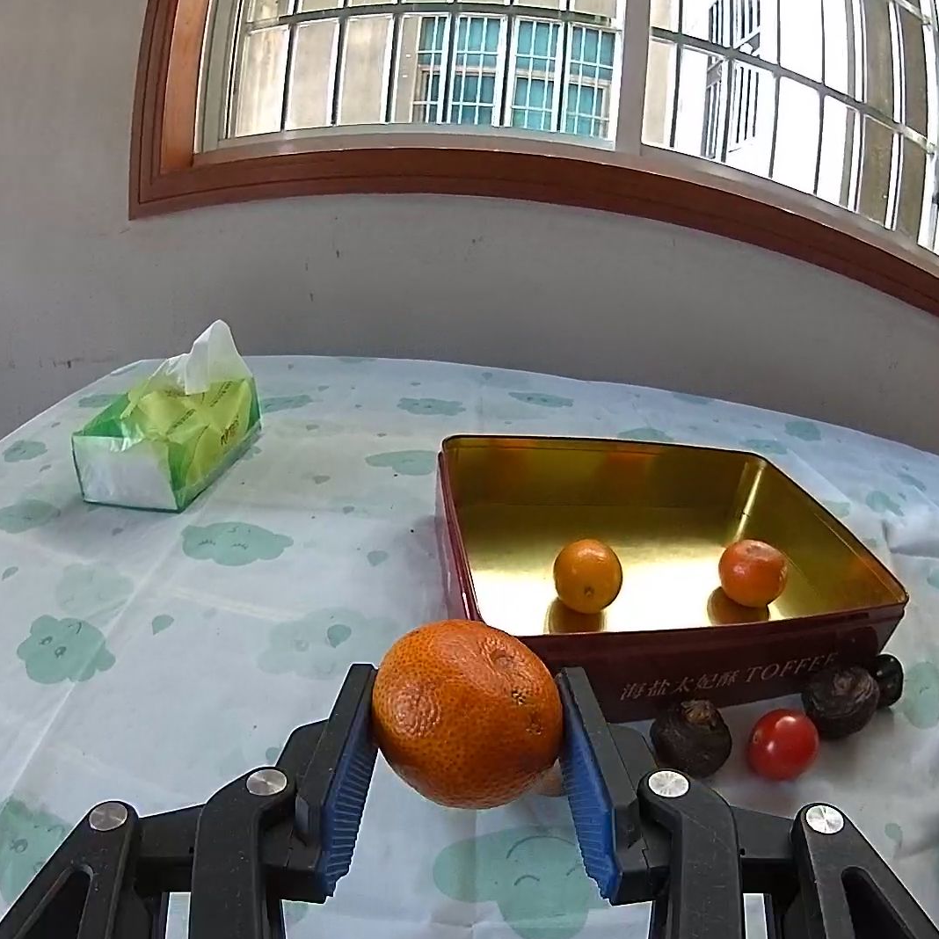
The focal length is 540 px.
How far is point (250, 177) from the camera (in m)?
0.607
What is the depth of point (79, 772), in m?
0.159
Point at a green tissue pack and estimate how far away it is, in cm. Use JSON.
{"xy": [162, 441], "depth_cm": 30.0}
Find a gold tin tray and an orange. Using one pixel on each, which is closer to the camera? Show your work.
Gold tin tray: pixel (513, 497), depth ≈ 35.4 cm
Orange: pixel (464, 703), depth ≈ 9.7 cm
Comparison: 9.7 < 35.4
Closer to the camera: orange
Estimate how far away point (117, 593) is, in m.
0.250
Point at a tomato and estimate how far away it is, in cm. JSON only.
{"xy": [782, 747], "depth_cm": 17.6}
